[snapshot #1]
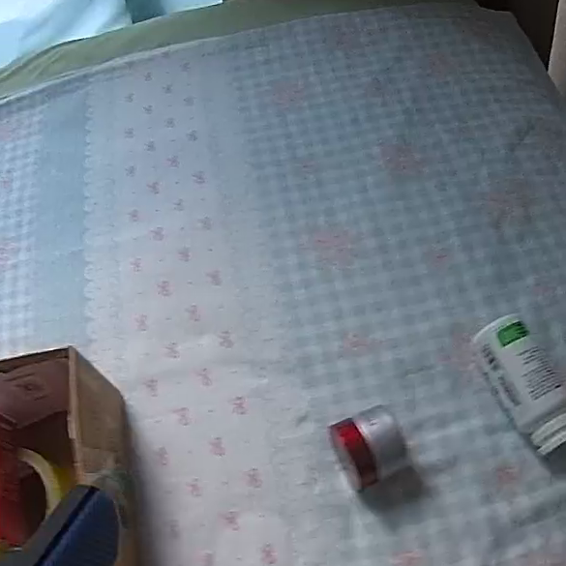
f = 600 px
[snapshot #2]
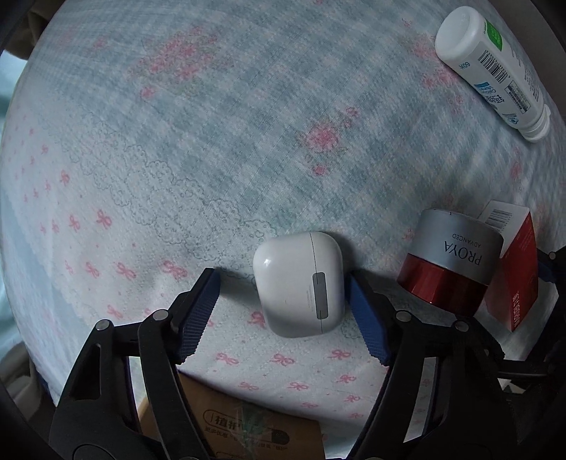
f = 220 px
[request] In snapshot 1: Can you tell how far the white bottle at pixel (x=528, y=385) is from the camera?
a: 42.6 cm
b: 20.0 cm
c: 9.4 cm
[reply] a
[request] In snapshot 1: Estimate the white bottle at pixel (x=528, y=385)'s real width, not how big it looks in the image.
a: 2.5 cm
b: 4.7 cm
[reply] b
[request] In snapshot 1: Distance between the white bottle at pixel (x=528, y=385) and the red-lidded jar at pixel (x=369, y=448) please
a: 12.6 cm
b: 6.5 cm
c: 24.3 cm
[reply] a
